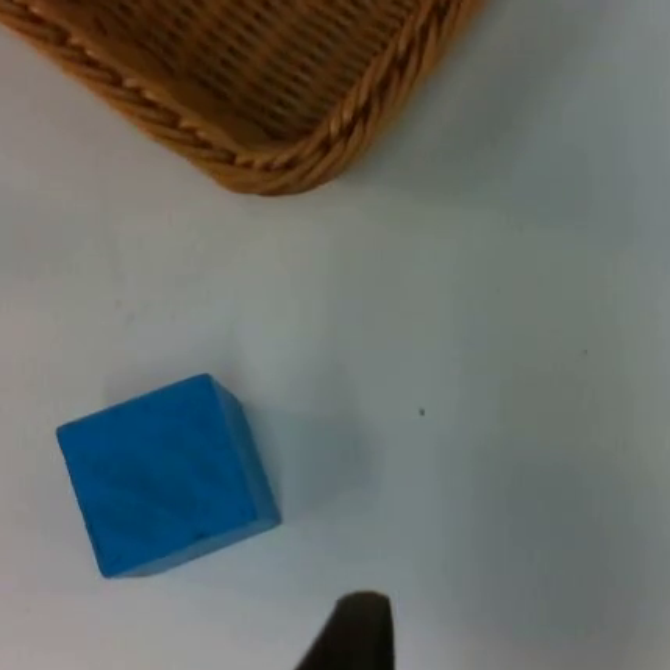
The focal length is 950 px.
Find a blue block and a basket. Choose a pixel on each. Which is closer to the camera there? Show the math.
Blue block: at (167, 477), depth ~ 29.5 cm
Basket: at (269, 92), depth ~ 35.6 cm
Depths: 29.5 < 35.6
Closer to the camera: blue block
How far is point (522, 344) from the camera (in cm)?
35.1
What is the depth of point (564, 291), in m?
0.355
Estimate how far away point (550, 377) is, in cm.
34.9
